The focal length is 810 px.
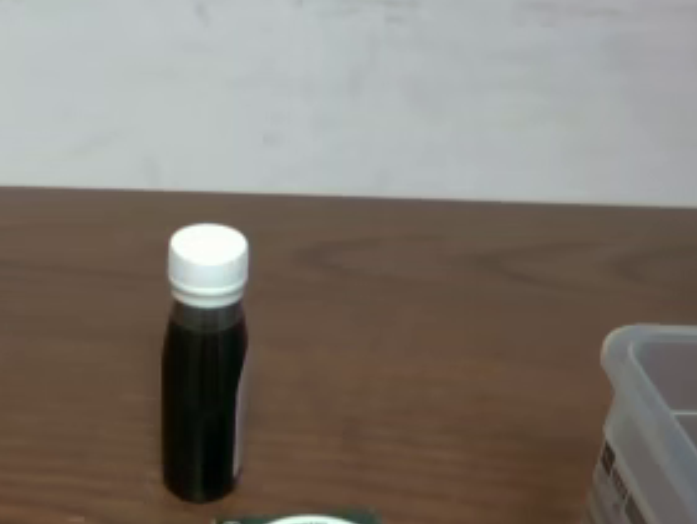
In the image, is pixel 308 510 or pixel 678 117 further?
pixel 678 117

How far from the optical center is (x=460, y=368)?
1.465 feet

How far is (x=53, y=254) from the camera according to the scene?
509 millimetres

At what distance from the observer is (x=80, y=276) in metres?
0.49

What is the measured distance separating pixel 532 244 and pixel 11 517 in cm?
40.2

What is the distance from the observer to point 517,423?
411 mm

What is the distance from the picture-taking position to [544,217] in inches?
25.04

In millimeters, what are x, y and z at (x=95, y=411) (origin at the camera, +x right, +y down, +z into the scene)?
(-123, 72, 375)

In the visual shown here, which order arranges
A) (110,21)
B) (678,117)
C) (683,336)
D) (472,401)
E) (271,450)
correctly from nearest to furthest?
(683,336), (271,450), (472,401), (110,21), (678,117)

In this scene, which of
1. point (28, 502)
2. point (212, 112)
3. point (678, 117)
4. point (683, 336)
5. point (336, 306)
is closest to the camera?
point (683, 336)

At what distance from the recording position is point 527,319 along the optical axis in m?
0.50

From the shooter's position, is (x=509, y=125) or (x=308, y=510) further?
(x=509, y=125)

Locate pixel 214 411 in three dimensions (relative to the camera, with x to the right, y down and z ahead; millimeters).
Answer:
(-53, 58, 310)

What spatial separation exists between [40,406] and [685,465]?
0.905 ft

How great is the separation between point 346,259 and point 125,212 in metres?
0.17

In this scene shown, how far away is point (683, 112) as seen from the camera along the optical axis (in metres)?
0.63

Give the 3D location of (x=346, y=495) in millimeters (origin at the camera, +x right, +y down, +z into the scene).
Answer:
(-2, 101, 349)

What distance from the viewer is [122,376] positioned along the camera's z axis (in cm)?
40.2

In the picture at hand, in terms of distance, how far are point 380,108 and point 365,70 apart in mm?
29

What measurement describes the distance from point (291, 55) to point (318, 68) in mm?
21

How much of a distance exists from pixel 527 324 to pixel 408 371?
3.65 inches

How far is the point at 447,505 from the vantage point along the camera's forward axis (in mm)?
352

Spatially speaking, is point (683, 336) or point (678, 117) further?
point (678, 117)
